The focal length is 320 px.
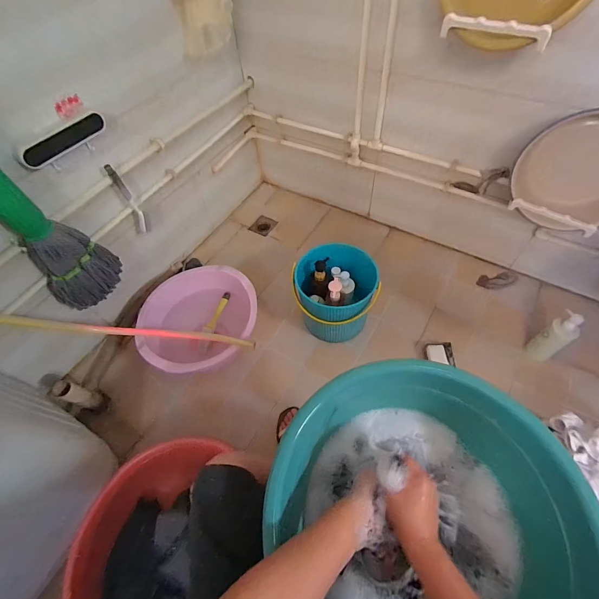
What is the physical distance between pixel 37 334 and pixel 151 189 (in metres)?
0.58

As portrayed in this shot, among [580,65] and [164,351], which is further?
[164,351]

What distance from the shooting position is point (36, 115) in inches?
32.11

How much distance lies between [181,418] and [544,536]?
93.8 centimetres

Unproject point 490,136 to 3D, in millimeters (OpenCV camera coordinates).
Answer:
(573, -487, 962)

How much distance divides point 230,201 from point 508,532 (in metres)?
1.46

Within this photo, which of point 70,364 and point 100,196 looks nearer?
point 100,196

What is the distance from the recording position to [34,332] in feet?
3.17

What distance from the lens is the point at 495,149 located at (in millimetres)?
976

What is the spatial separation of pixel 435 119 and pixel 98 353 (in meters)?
1.39

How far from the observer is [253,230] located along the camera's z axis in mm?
1513

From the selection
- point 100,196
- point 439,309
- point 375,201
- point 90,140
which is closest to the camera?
point 90,140

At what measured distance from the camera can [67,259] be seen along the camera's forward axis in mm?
838

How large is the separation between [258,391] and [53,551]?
0.60 metres

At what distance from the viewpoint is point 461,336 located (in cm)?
112.5

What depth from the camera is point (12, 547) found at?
0.62 m

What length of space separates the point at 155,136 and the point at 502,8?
1.03 metres

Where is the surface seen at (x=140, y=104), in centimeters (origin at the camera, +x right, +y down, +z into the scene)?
(-50.6, -62.0, 101.9)

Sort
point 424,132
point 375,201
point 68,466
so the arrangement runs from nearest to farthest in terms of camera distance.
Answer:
point 68,466, point 424,132, point 375,201

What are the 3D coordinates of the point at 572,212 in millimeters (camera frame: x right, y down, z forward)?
(777, -249, 915)

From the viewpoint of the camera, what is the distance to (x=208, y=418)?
1.05m

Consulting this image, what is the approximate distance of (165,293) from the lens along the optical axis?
109.1 centimetres

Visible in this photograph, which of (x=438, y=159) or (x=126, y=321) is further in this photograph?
(x=126, y=321)
